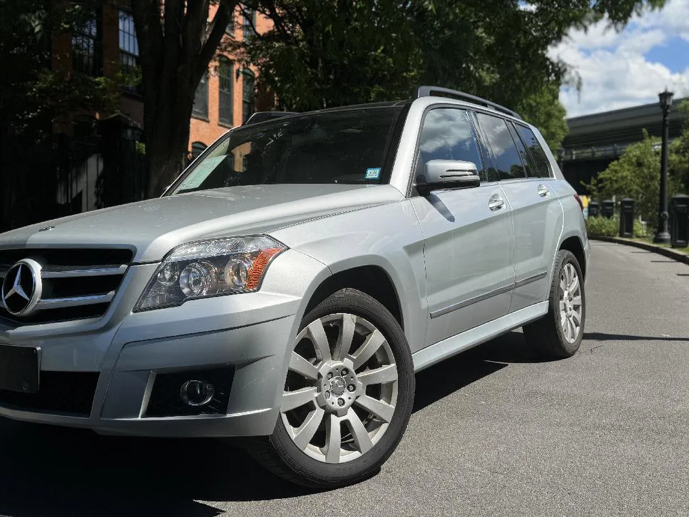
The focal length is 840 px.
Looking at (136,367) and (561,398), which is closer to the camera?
(136,367)

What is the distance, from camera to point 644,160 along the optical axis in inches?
1373

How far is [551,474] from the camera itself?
3.95 m

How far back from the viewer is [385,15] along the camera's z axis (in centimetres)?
1125

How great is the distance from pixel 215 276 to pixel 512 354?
3958 mm

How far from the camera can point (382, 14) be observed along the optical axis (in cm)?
1129

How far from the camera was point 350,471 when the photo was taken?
369 cm

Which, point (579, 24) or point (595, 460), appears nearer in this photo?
point (595, 460)

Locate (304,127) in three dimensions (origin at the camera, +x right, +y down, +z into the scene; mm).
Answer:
(-246, -801, 5101)

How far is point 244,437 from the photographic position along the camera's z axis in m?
3.36

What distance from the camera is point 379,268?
402 cm

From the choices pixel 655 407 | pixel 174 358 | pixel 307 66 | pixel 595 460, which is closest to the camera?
pixel 174 358

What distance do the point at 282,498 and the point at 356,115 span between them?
93.3 inches

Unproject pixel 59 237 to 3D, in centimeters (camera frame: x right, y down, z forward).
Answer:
(-123, -9, 352)

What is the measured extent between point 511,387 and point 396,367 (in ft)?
6.27

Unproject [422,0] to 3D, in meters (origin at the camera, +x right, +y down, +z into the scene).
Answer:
(1.04, -3.47, 11.34)

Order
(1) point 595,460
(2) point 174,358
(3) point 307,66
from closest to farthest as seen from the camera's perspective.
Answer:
(2) point 174,358 → (1) point 595,460 → (3) point 307,66

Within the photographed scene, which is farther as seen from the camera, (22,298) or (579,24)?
(579,24)

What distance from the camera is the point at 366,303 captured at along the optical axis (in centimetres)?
381

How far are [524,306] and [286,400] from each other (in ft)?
8.95

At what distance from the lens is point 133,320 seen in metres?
3.22

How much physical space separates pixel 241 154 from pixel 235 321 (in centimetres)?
219

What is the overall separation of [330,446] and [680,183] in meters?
29.2
